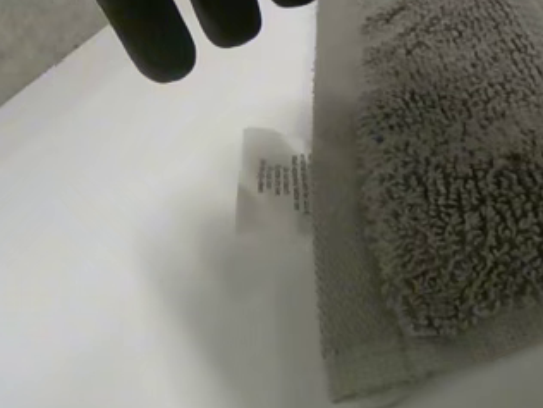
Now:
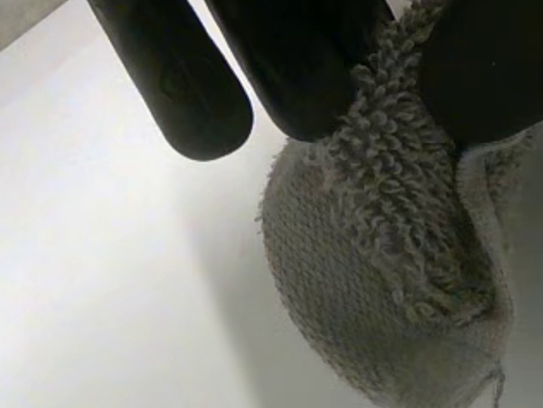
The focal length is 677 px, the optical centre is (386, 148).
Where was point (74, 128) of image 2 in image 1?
out of view
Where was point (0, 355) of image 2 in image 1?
out of view
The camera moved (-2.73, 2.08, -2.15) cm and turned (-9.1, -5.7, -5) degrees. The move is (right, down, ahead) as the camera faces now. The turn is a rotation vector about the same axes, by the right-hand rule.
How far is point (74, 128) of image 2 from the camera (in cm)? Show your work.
In image 1: out of view, so can't triangulate
Depth by eye ~ 32.2 cm
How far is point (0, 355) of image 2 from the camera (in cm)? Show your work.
In image 1: out of view, so can't triangulate
Depth by eye ~ 21.5 cm
